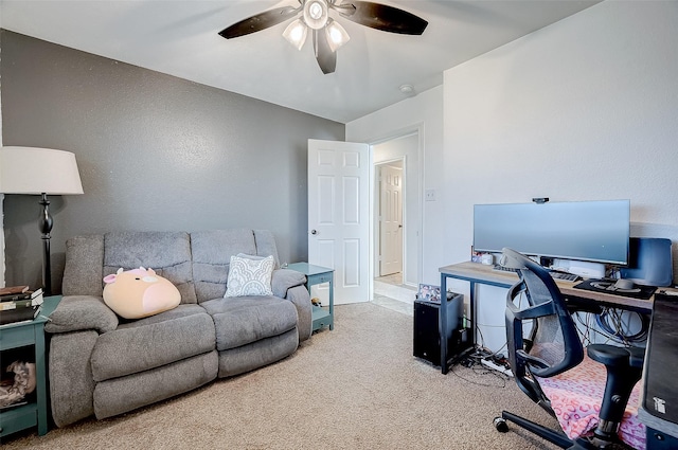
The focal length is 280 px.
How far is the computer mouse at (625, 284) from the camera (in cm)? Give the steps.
Edges: (615, 283), (634, 285)
Physical size ≈ 9.9 cm
Size in pixels = √((634 − 615)² + (285 − 283)²) = 19 px
Distance from the camera = focal length × physical size ÷ size in pixels = 280 × 9.9 ÷ 19 = 145.9 cm
